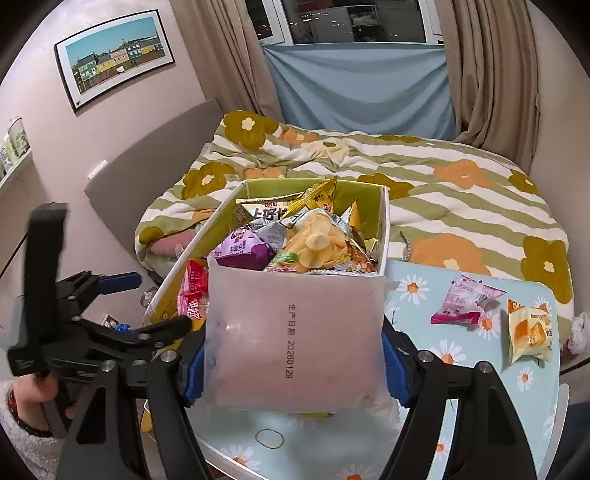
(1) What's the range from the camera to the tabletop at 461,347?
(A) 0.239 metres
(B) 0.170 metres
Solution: (A) 0.239 metres
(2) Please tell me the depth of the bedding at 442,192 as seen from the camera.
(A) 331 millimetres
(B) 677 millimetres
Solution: (B) 677 millimetres
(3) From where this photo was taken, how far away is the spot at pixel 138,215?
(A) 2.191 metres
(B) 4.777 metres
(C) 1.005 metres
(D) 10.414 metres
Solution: (C) 1.005 metres
